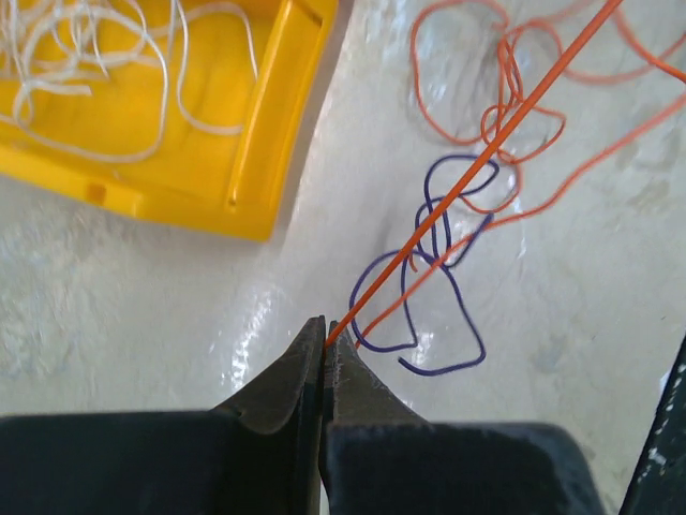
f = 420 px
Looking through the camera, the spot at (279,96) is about 185 millimeters away.
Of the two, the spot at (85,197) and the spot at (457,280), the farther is the spot at (457,280).
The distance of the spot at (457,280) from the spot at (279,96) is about 131 millimeters.
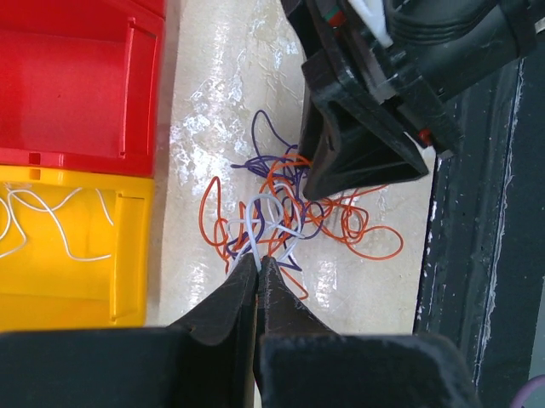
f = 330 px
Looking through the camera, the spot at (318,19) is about 130 millimeters away.
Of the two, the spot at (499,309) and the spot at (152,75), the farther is the spot at (499,309).
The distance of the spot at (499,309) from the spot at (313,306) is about 170 millimeters.
